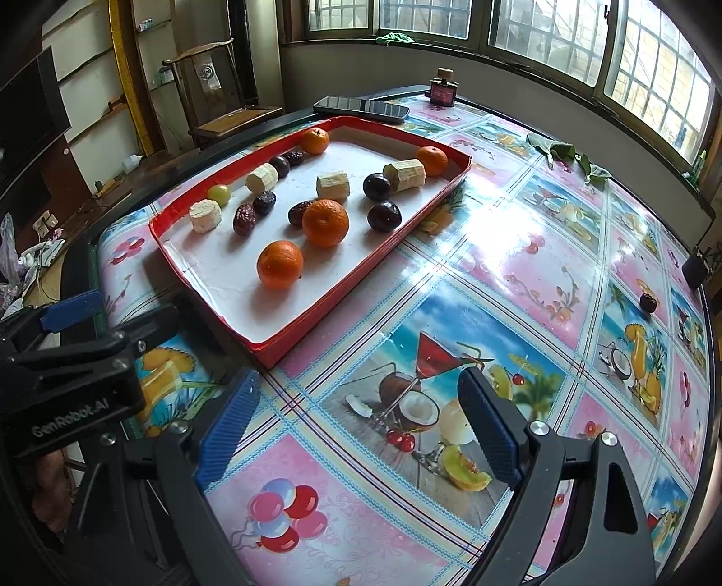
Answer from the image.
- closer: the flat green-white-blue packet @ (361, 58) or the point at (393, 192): no flat green-white-blue packet in view
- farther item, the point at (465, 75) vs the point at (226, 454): the point at (465, 75)
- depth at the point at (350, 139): 33.7 centimeters
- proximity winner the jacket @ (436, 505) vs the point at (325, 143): not found
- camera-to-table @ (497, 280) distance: 20.5 centimeters
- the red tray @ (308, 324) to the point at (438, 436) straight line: 10.2 centimeters
